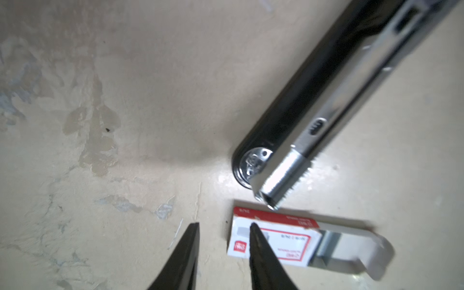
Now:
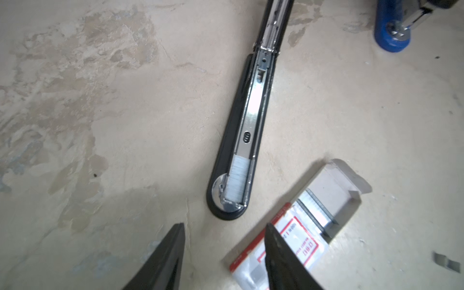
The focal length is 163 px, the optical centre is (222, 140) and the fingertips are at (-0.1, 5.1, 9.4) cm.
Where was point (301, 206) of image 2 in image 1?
[322, 235]
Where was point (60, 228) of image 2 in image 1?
[82, 168]
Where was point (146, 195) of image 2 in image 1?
[161, 166]
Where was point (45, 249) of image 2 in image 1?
[73, 179]
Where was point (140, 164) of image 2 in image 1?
[155, 134]
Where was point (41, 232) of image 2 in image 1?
[66, 165]
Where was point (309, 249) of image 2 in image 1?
[293, 256]
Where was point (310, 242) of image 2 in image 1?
[298, 255]
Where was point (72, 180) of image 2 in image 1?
[84, 127]
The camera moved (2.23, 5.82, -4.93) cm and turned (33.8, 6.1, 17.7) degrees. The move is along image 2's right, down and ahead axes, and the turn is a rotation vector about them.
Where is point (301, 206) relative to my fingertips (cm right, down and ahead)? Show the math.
Same point in image 1: (322, 235)
Lens distortion: small
Corrected for the turn = (322, 235) rotated by (-33.8, -6.1, -17.7) degrees = (417, 363)
Parallax in y = 363 - 206 = 157 px
Pixels from centre = 363 - 140 = 223 px
Depth = (focal length * move down - pixels from centre * move ahead) / parallax = (163 * 5.82 - 223 * (-4.93)) / 157 = (948.66 - (-1099.39)) / 157 = 2048.05 / 157 = 13.0 cm
Right of the camera ≈ 6.4 cm
Down from the camera ≈ 5.0 cm
Offset = (right, down, depth) - fingertips = (6.4, 5.0, 13.0) - (-0.1, 5.1, 9.4) = (6.5, -0.1, 3.6) cm
Is that point where the fingertips would close? no
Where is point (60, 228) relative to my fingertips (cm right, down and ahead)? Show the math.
Same point in image 1: (82, 168)
Lens distortion: small
Corrected for the turn = (82, 168) rotated by (-33.8, -6.1, -17.7) degrees = (4, 399)
Parallax in y = 399 - 228 = 171 px
Pixels from centre = 399 - 140 = 259 px
Depth = (focal length * move down - pixels from centre * move ahead) / parallax = (163 * 5.82 - 259 * (-4.93)) / 171 = (948.66 - (-1276.87)) / 171 = 2225.53 / 171 = 13.0 cm
Right of the camera ≈ -13.0 cm
Down from the camera ≈ 6.7 cm
Offset = (right, down, depth) - fingertips = (-13.0, 6.7, 13.0) - (-0.1, 5.1, 9.4) = (-12.9, 1.6, 3.6) cm
Is that point where the fingertips would close? no
